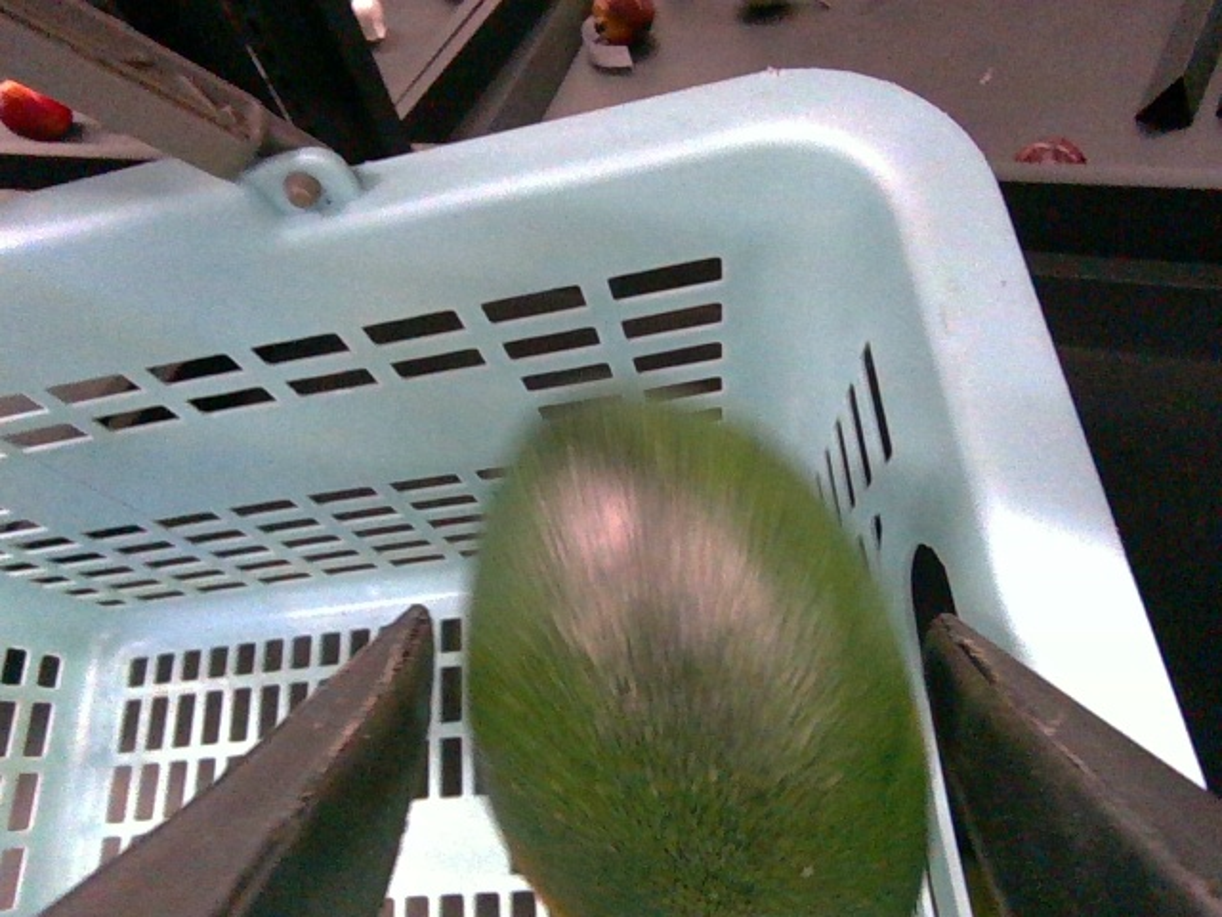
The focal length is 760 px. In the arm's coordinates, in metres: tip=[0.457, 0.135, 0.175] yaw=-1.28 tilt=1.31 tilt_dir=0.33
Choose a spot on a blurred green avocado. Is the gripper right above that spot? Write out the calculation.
Blurred green avocado: pixel (686, 671)
Going straight down, the gripper lands at: (671, 638)
Offset right in the picture ~ 0.002 m
Offset up in the picture ~ -0.008 m
Picture right, in the arm's axes = (cos(yaw), sin(yaw)) = (cos(-1.28), sin(-1.28)) = (0.287, -0.958)
Picture up, in the arm's axes = (-sin(yaw), cos(yaw)) = (0.958, 0.287)
Move = offset right * picture right + offset up * picture up = 0.002 * (0.287, -0.958) + (-0.008) * (0.958, 0.287) = (-0.007, -0.004) m
New position = tip + move = (0.457, 0.135) + (-0.007, -0.004) = (0.450, 0.131) m
Length of the move = sqrt((-0.007)**2 + (-0.004)**2) = 0.008 m
Lined up (within 0.02 m)? 0.008 < 0.02, so yes
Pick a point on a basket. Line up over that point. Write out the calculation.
Basket: pixel (632, 165)
Going straight down, the gripper lands at: (671, 638)
Offset right in the picture ~ -0.001 m
Offset up in the picture ~ 0.087 m
Picture right, in the arm's axes = (cos(yaw), sin(yaw)) = (cos(-1.28), sin(-1.28)) = (0.287, -0.958)
Picture up, in the arm's axes = (-sin(yaw), cos(yaw)) = (0.958, 0.287)
Move = offset right * picture right + offset up * picture up = -0.001 * (0.287, -0.958) + 0.087 * (0.958, 0.287) = (0.083, 0.026) m
New position = tip + move = (0.457, 0.135) + (0.083, 0.026) = (0.540, 0.161) m
Length of the move = sqrt(0.083**2 + 0.026**2) = 0.087 m
Lined up to begin with (within 0.02 m)? 0.087 >= 0.02, so no
